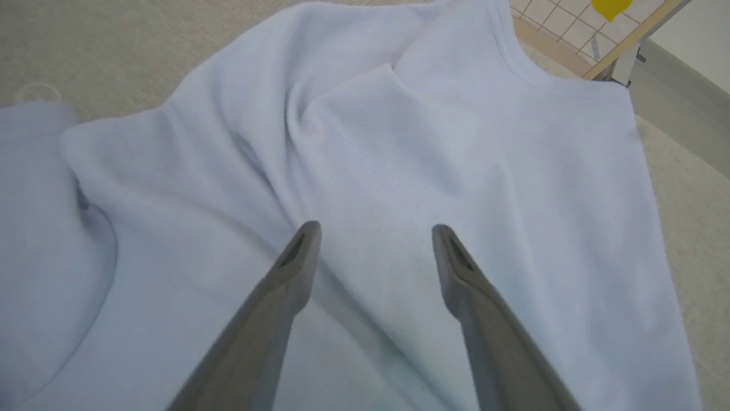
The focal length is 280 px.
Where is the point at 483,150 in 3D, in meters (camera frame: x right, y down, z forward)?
(0.062, -0.028, 0.145)

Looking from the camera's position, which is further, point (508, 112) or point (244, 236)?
point (508, 112)

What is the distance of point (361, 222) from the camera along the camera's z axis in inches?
5.16

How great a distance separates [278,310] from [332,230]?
59mm

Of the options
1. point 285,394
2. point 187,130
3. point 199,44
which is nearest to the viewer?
point 285,394

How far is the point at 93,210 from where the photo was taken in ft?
0.405

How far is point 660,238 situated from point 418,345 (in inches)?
6.08

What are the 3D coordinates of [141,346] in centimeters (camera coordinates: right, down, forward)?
(-10.1, 6.4, 12.2)

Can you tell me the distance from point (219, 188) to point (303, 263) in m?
0.080

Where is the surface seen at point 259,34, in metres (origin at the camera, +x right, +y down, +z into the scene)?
(-0.056, -0.091, 0.148)

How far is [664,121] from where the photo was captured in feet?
2.208

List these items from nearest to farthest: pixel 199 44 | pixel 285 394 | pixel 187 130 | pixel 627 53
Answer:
pixel 285 394
pixel 187 130
pixel 199 44
pixel 627 53

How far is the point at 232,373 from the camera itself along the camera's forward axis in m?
0.055

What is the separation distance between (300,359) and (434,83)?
6.12 inches

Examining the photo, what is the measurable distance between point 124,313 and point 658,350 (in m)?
0.268

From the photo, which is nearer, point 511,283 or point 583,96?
point 511,283

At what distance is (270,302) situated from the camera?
0.231 ft

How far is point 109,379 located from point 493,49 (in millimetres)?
264

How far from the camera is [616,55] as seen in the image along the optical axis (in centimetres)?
55.8

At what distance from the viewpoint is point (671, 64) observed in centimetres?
63.9

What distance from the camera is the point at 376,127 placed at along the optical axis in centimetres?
14.1

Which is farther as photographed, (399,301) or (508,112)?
(508,112)

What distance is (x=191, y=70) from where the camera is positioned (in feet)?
0.525
